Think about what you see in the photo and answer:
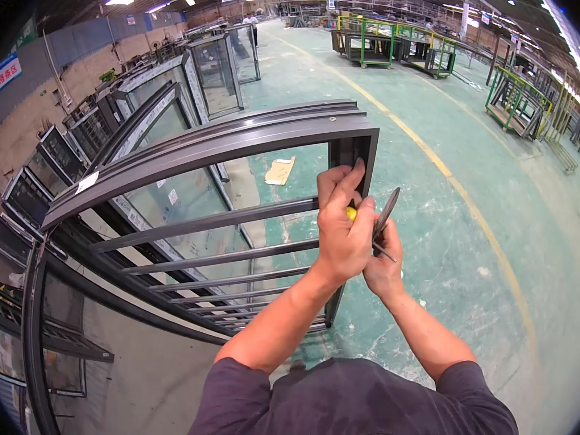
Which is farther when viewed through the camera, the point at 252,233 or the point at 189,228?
the point at 252,233

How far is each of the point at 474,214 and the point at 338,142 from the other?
2.184 m

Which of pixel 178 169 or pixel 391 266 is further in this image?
pixel 391 266

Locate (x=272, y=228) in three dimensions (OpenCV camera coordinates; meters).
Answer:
(-0.140, 0.090, 1.813)

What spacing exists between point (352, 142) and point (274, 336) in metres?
0.290

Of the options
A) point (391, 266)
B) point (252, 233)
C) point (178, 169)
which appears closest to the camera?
point (178, 169)

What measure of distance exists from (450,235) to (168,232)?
6.590 ft

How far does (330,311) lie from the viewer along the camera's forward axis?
3.670 feet

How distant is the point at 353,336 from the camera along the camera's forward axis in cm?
125.1

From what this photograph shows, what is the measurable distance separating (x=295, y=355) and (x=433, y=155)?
2.245 metres

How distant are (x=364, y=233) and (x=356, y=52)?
4.917m

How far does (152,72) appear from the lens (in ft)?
3.262

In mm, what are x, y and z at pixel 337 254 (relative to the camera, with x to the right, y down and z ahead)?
(57, 44, 260)

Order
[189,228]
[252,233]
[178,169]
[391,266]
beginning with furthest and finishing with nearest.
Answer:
[252,233], [189,228], [391,266], [178,169]

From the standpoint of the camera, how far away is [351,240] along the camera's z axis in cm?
25.5

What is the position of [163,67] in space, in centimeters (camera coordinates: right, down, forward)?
(-83.8, -100.3, 104.9)

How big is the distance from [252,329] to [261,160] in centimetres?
211.5

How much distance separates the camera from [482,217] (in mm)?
1599

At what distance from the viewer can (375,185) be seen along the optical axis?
5.955ft

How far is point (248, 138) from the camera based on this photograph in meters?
0.239

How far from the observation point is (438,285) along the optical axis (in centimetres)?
137.2

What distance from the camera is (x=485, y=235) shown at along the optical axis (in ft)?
4.957
